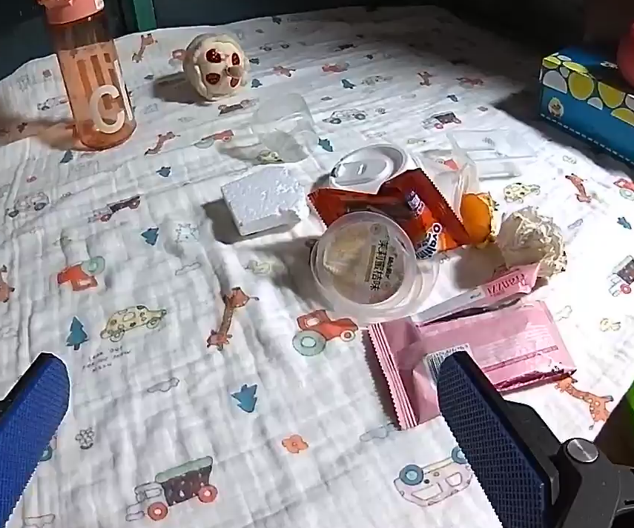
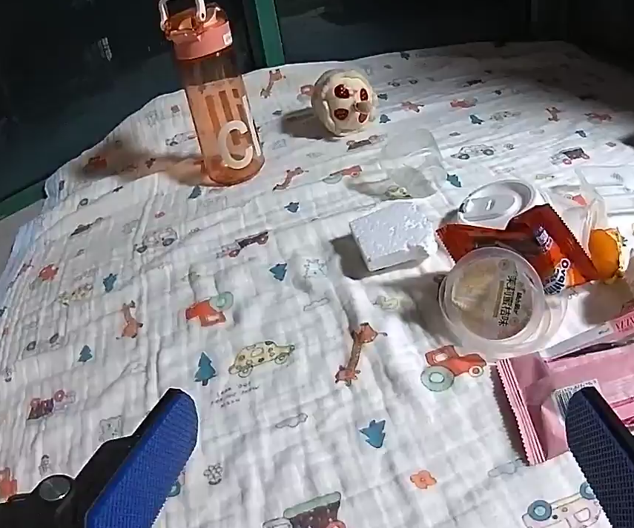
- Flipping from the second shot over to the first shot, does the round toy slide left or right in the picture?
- Left
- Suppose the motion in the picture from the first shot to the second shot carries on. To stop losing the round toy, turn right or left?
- Right
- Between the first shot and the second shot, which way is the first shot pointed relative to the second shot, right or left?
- Right
